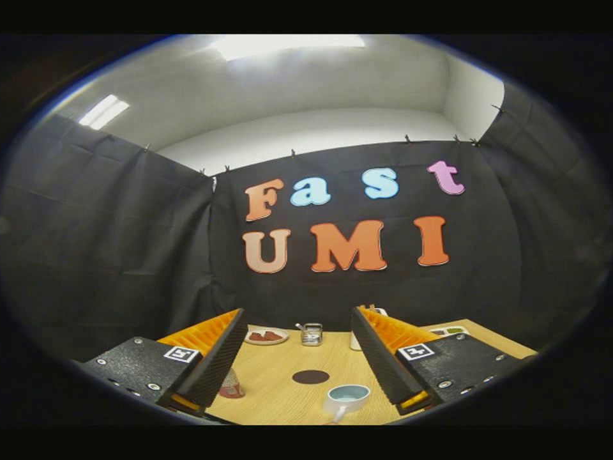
depth check: the round dark coaster at x=311, y=377 beyond the table at x=274, y=390? Return a boolean.
True

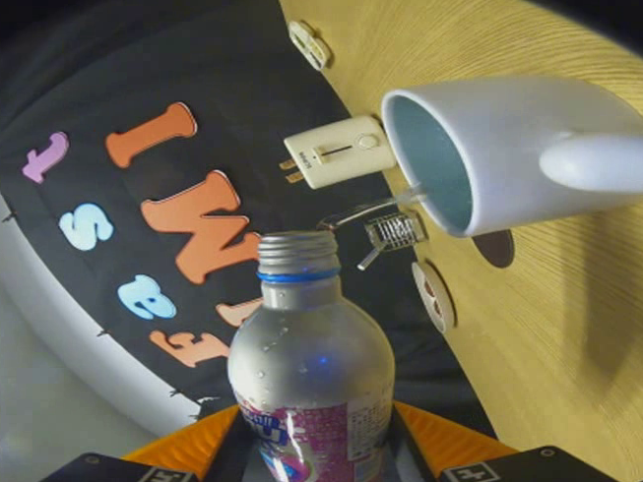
depth check: the spot at x=160, y=453 beyond the spot at x=133, y=289? Return a boolean.
False

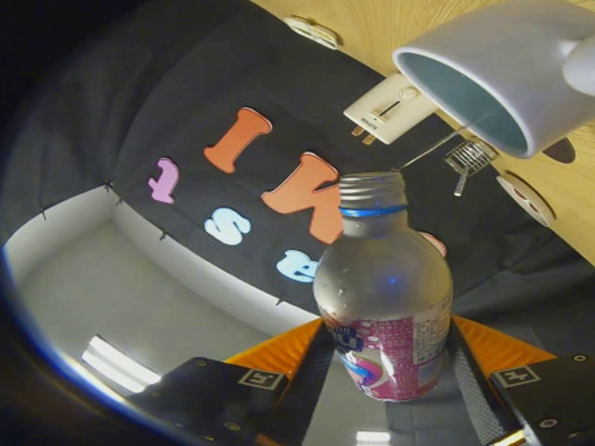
depth check: the spot at x=371, y=231 beyond the spot at x=427, y=220? Return a boolean.
False

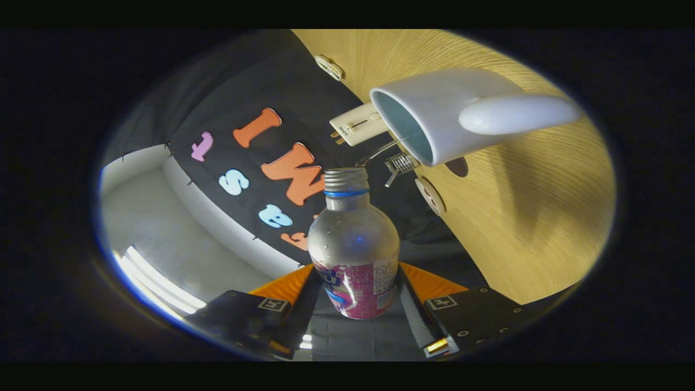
depth check: the spot at x=226, y=278 beyond the spot at x=379, y=248? Return a boolean.
True

